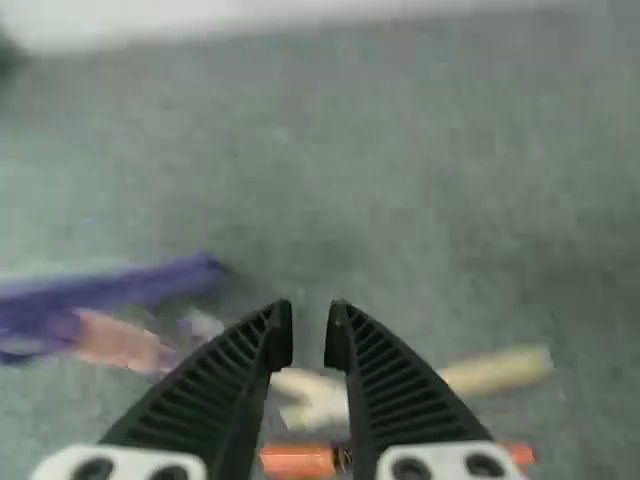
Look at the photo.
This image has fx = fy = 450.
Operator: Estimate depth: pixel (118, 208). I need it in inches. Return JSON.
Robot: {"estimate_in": 14.0}
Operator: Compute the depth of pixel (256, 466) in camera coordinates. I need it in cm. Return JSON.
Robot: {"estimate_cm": 25.5}
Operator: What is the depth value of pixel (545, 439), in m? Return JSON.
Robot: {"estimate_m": 0.229}
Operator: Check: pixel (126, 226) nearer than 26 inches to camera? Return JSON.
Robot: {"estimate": true}
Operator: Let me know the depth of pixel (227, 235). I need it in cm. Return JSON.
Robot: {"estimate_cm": 32.2}
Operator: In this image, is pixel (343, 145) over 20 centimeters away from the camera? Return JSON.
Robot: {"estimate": true}
